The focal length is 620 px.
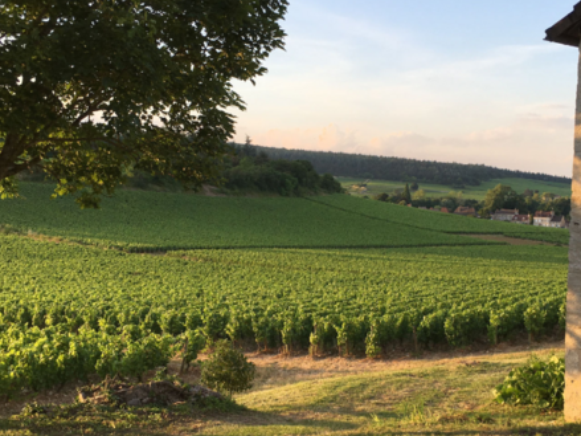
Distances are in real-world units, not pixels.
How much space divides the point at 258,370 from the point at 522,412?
10971 millimetres

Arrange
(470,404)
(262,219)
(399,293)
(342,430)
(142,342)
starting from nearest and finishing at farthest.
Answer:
(342,430) < (470,404) < (142,342) < (399,293) < (262,219)

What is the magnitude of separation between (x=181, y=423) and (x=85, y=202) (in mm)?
4811

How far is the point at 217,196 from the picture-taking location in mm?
79776

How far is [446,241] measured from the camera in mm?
64072

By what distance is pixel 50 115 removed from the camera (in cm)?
844

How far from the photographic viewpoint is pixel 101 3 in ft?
26.4

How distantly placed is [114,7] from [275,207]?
70367 mm

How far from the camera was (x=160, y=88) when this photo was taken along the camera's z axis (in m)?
8.30

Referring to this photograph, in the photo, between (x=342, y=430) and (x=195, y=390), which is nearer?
(x=342, y=430)

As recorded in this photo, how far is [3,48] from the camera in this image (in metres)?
7.97

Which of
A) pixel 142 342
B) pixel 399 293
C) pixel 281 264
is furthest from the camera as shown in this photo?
pixel 281 264

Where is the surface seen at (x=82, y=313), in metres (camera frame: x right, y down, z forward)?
(-7.35, 3.38, 22.09)

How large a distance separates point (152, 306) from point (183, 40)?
603 inches

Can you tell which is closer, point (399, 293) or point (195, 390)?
point (195, 390)

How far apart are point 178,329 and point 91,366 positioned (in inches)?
265

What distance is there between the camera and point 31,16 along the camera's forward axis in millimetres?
9919

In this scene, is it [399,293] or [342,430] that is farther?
[399,293]

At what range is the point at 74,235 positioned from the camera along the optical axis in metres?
52.0

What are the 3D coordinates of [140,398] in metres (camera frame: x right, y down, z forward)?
(-2.46, 2.97, 10.25)

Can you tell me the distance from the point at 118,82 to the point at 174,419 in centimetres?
501

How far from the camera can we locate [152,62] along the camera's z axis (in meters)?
8.35

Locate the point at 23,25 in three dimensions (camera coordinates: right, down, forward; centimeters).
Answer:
(-352, -252, 831)
